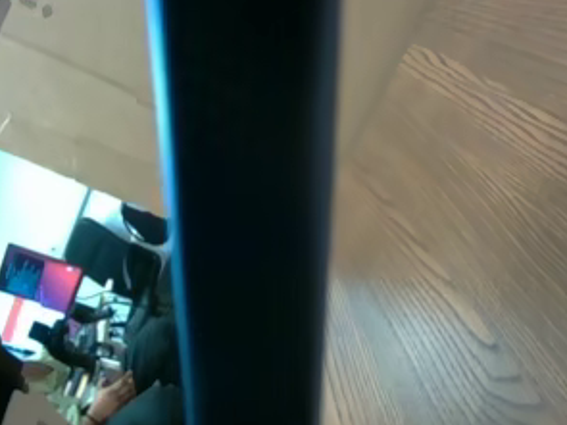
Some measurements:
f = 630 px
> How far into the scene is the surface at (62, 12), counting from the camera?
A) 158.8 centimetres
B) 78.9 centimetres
B) 78.9 centimetres
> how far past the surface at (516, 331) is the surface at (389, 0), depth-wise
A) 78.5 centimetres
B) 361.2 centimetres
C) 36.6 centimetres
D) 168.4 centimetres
C) 36.6 centimetres
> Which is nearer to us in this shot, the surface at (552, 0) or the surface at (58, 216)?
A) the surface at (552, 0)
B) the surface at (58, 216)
A) the surface at (552, 0)
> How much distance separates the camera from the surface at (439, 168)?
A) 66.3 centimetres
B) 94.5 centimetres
A) 66.3 centimetres
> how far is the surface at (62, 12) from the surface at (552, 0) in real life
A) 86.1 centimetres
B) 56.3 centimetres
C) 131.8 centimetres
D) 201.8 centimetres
B) 56.3 centimetres
